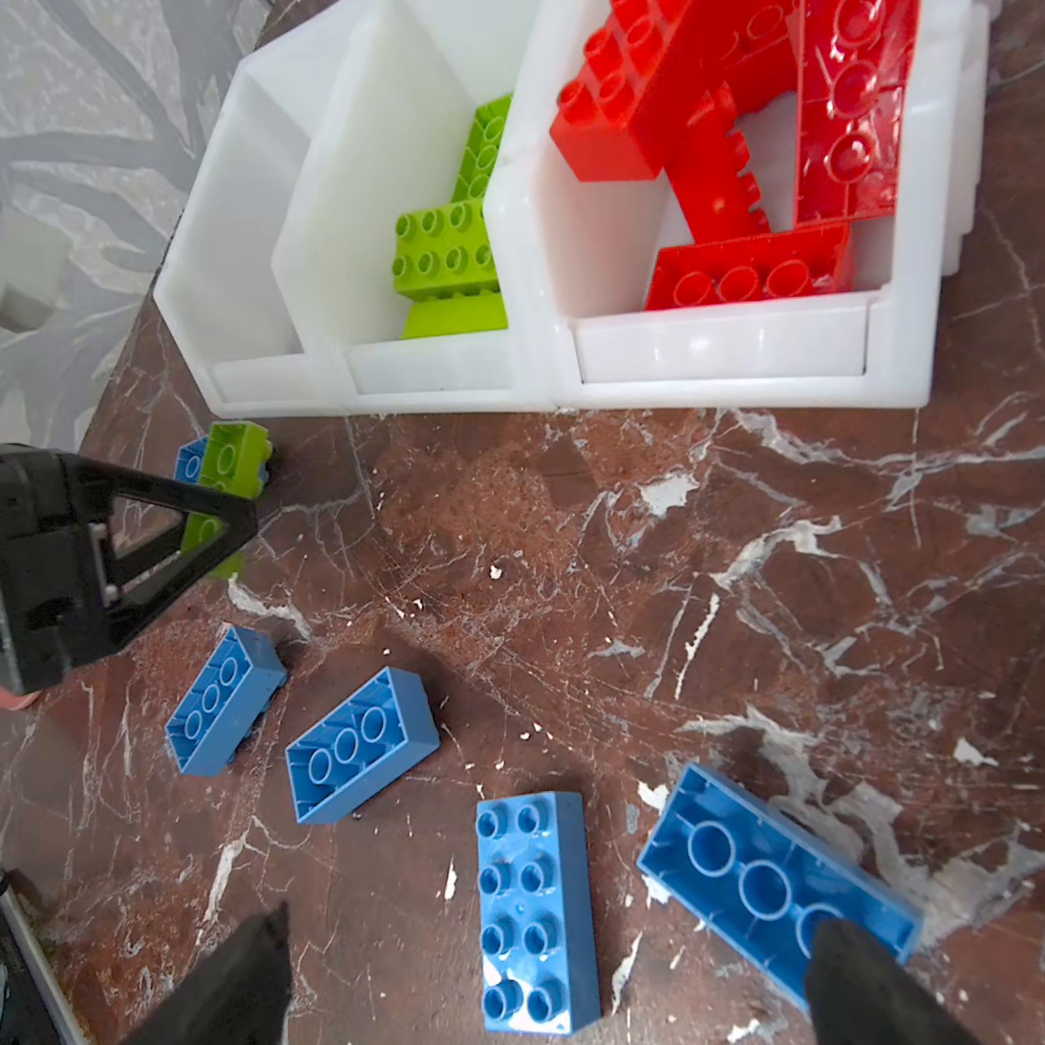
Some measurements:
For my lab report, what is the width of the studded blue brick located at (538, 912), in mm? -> Roughly 36 millimetres
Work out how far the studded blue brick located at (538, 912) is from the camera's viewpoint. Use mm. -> Roughly 201 millimetres
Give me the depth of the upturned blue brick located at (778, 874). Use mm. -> Roughly 171 millimetres
